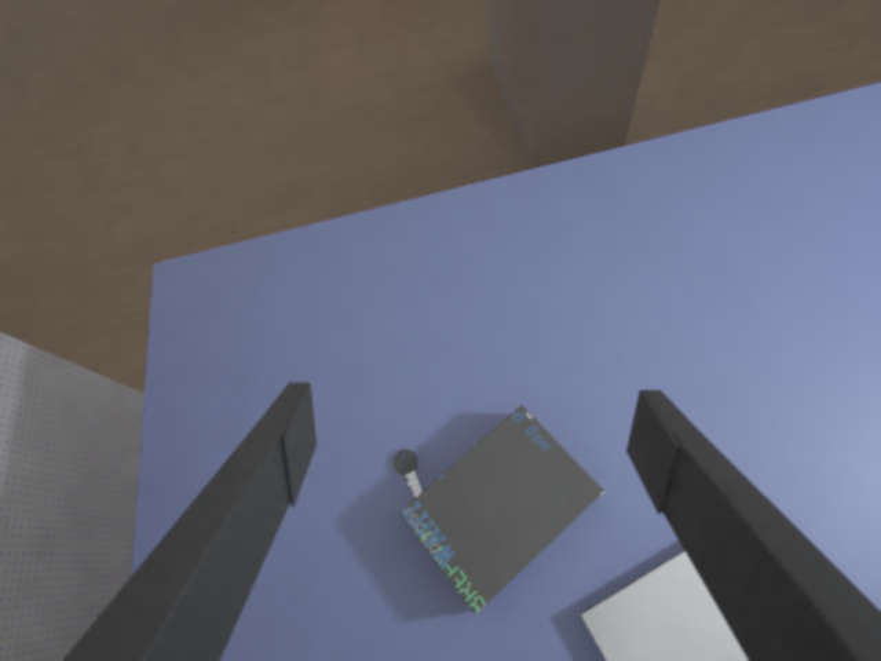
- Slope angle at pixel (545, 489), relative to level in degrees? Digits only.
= 0
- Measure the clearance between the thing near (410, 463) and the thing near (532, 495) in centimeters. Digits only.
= 0.4
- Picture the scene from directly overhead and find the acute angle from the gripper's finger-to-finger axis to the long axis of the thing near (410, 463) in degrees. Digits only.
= 57
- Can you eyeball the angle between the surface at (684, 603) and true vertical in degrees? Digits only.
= 90
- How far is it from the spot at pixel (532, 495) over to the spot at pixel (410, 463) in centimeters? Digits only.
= 9.4
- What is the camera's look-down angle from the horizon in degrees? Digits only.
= 65
